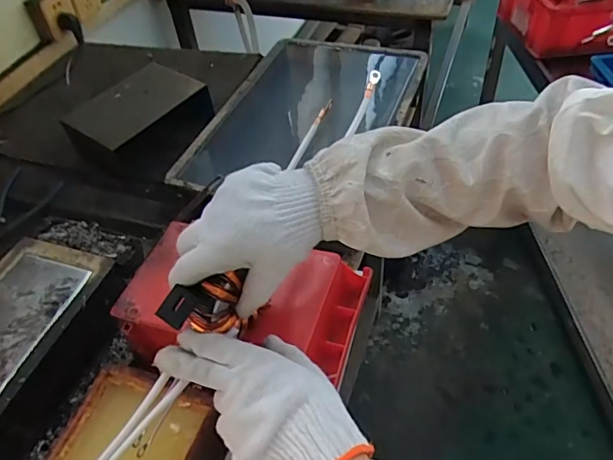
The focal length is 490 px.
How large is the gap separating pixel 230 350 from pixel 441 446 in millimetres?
1075

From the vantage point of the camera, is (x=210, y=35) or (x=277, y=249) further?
(x=210, y=35)

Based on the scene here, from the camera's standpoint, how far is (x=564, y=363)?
1365 millimetres

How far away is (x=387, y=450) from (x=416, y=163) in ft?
3.59

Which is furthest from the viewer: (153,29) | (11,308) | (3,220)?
(153,29)

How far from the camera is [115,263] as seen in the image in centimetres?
58.1

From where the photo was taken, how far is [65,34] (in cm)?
114.1

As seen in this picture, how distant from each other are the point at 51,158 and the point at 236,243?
2.302 feet

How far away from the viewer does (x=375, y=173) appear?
0.37 m

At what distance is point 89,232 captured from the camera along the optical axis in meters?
0.62

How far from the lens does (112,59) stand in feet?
3.79

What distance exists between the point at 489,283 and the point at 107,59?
1246 millimetres

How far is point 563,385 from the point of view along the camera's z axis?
1.32 meters

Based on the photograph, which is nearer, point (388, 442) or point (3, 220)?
point (3, 220)

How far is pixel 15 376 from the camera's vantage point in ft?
1.59

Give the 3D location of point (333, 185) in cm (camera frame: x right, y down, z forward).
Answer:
(2.0, -3.2, 36.1)

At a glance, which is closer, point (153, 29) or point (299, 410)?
point (299, 410)

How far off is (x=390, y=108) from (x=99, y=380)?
58.3cm

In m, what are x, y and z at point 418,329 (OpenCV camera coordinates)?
(0.335, 0.295, 1.467)

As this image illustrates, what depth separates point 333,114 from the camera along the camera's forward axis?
108.0 centimetres

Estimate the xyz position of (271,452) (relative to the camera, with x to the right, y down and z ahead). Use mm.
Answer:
(-25, 157, 348)

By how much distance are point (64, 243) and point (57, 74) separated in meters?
0.67

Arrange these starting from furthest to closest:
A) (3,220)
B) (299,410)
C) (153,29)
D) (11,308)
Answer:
(153,29)
(3,220)
(11,308)
(299,410)
